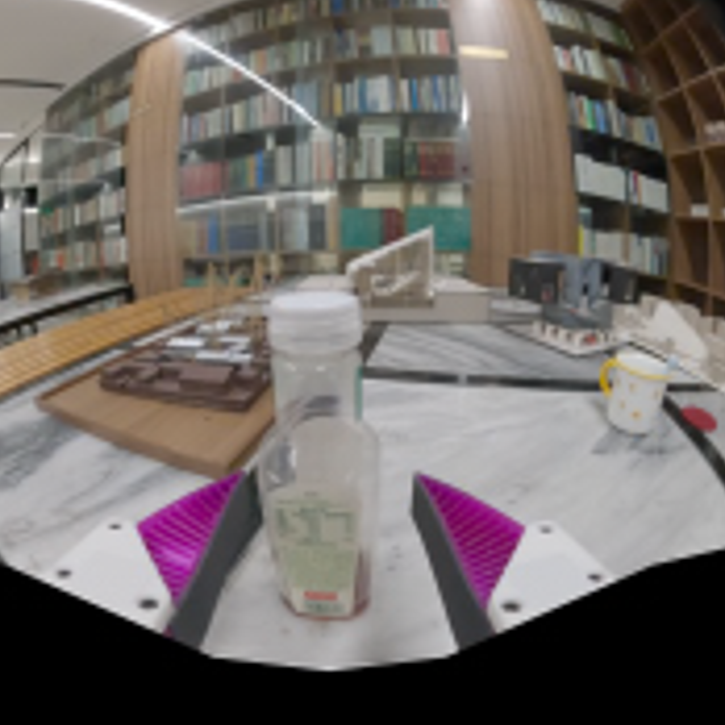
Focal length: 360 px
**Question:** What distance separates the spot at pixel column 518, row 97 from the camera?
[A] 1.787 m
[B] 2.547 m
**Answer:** A

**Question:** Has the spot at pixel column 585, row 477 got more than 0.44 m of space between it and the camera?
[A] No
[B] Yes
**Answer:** A

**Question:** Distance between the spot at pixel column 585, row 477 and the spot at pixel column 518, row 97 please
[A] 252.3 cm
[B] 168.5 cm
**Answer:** A

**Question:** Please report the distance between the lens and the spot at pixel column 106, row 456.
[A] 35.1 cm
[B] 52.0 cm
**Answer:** A

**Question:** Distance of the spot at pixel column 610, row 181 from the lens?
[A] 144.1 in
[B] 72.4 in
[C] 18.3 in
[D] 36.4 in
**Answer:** B

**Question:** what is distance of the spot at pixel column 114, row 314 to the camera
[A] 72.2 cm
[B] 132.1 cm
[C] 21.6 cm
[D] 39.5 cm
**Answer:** B

